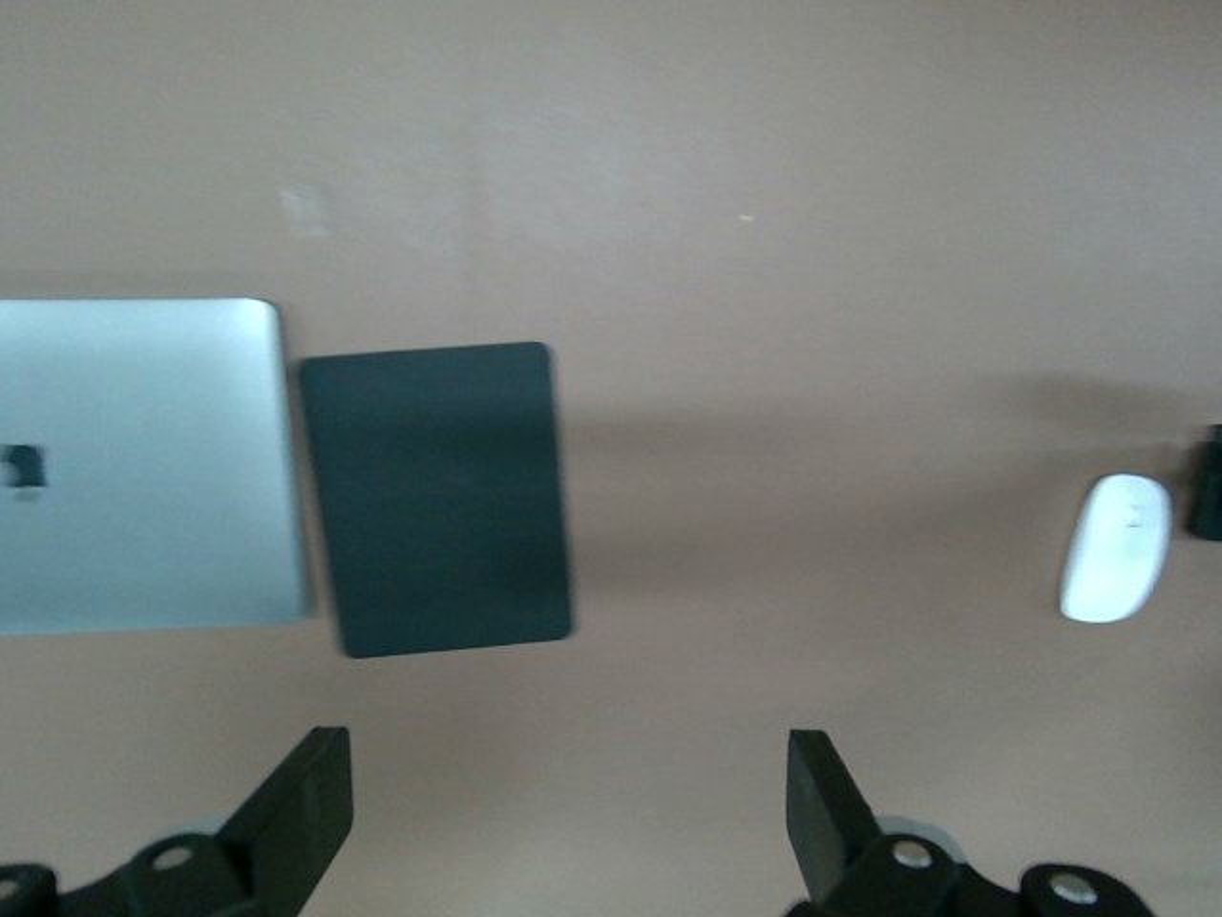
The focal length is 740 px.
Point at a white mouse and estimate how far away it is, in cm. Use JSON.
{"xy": [1117, 553], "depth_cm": 53.0}
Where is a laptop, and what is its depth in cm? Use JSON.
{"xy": [149, 491], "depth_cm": 46.0}
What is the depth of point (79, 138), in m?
0.416
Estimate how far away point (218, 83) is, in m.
0.414
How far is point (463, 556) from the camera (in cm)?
50.0
